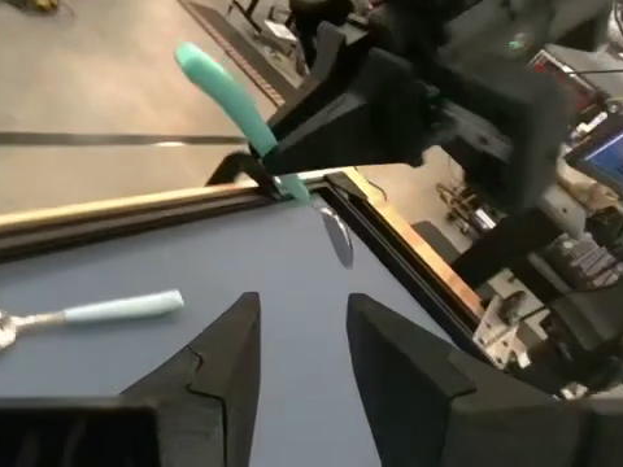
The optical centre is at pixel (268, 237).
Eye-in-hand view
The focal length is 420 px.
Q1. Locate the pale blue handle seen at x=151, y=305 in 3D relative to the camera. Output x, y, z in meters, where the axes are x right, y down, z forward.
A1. [-0.088, 0.051, 0.317]

